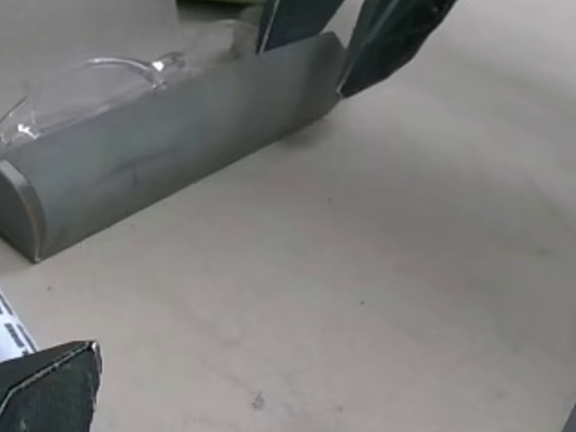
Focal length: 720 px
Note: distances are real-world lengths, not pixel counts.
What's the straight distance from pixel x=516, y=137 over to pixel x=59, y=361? 22.5 centimeters.
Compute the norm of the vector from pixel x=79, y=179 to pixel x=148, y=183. 2.3 centimeters.
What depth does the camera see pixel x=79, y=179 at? 16.6 centimeters.
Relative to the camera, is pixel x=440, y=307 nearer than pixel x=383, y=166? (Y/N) Y.
